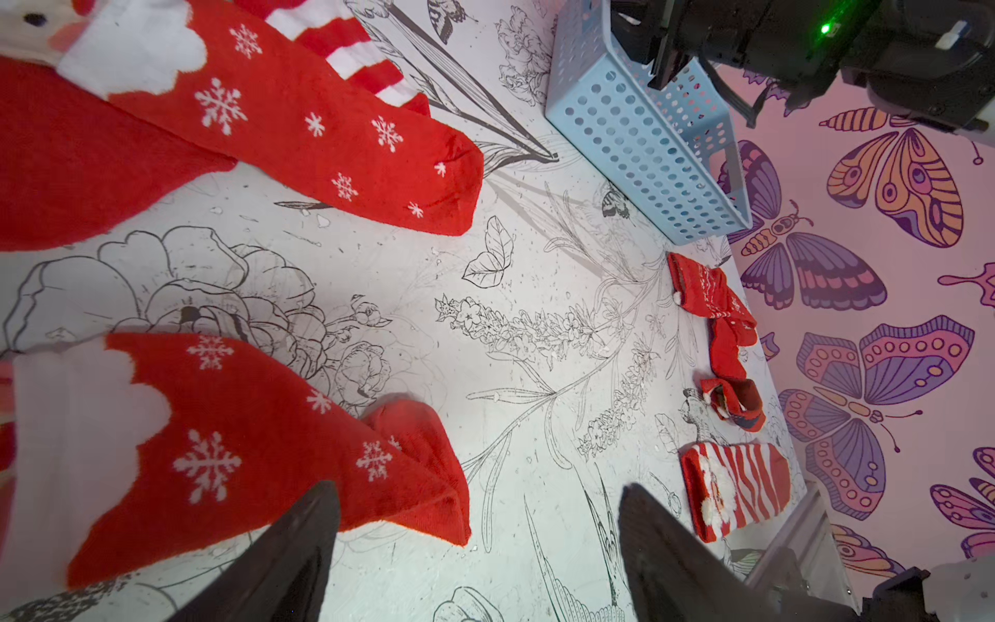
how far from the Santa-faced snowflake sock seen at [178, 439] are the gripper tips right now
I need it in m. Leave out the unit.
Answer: 0.113
